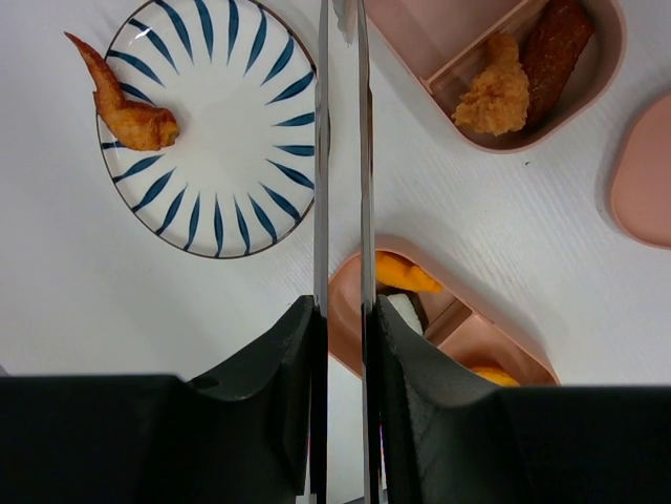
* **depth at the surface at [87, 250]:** 40 cm
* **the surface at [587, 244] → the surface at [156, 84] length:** 35 cm
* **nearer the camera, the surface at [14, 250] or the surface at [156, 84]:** the surface at [156, 84]
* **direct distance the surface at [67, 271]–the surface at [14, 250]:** 7 cm
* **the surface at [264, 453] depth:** 6 cm
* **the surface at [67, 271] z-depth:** 42 cm
